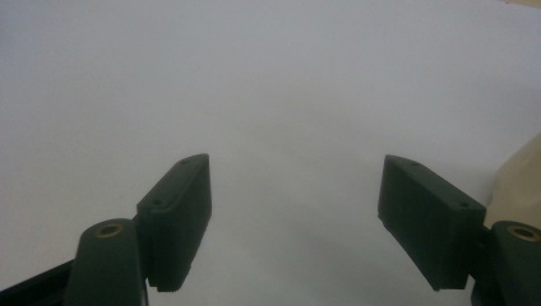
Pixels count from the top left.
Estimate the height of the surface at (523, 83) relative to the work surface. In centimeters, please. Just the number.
0.0
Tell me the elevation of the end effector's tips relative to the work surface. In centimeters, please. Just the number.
5.4
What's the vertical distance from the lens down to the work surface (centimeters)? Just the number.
15.3
